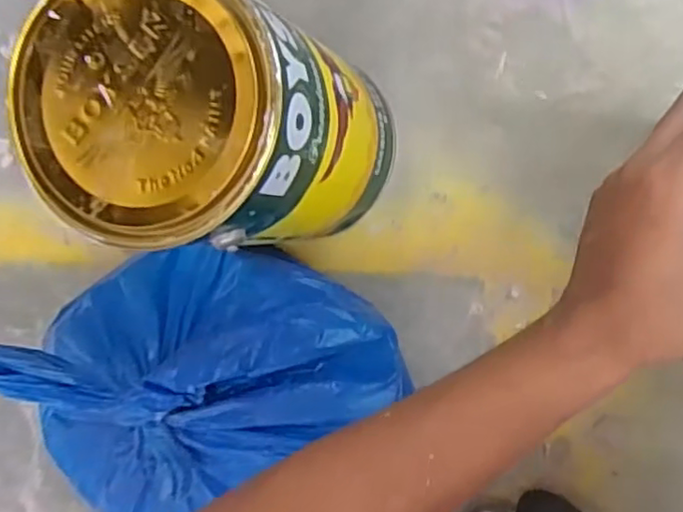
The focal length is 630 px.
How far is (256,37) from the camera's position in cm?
35.2

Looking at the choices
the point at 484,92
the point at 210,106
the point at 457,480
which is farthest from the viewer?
the point at 484,92

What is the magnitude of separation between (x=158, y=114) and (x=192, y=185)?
0.04 metres

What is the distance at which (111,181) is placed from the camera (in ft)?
1.28

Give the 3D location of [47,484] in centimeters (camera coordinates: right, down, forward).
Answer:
(-26.9, 21.6, 69.5)

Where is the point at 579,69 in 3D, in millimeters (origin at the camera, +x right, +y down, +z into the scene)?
(192, -152, 483)

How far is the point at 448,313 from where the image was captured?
20.78 inches

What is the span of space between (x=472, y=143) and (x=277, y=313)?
207 millimetres

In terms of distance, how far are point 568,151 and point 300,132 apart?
0.774 feet

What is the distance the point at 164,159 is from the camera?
1.229 ft

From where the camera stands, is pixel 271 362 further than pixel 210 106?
Yes

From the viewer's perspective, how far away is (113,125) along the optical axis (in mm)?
387

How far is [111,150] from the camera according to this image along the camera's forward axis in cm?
38.9

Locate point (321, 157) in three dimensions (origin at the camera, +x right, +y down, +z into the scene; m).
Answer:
(-0.010, -0.063, 0.415)

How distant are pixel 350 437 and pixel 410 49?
1.176ft

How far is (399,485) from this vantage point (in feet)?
0.85

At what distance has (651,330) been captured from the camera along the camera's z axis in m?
0.26

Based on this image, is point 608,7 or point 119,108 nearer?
point 119,108

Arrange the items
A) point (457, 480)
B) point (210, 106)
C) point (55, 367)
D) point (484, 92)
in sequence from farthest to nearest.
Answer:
point (484, 92)
point (55, 367)
point (210, 106)
point (457, 480)

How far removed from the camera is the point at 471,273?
523 millimetres

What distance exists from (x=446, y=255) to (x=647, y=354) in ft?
0.90

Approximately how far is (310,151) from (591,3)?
270 millimetres
